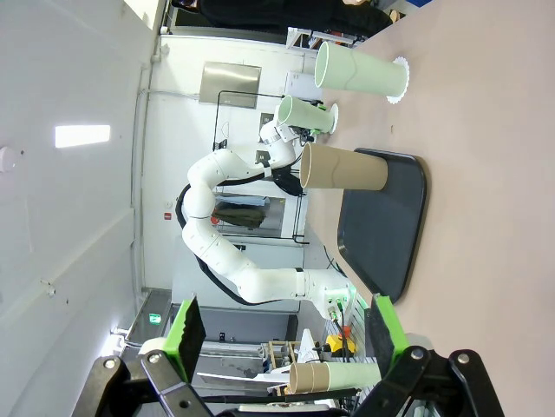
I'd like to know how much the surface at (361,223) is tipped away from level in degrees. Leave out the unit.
1
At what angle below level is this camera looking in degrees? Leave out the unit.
9
